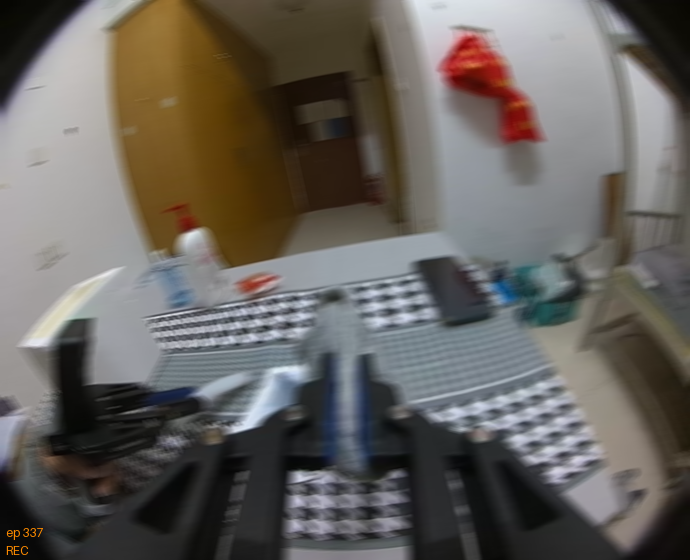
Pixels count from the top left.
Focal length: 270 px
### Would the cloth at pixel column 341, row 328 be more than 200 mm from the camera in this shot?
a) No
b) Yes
a)

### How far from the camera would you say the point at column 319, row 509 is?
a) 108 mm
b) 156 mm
b)

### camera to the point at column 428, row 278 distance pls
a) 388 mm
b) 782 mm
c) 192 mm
a)

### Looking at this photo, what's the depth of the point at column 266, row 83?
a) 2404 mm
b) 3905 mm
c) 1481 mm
a)

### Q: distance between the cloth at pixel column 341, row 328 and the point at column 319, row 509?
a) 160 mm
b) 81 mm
a)

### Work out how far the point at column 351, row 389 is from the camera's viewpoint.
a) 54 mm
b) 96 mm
b)

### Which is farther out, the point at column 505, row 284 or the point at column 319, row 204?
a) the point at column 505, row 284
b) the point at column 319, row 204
b)

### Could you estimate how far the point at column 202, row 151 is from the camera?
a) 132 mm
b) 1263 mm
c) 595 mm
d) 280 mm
b)

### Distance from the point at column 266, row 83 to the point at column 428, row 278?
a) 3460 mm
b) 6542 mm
a)

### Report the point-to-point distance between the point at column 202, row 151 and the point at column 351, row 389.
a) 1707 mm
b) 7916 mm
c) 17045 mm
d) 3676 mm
a)

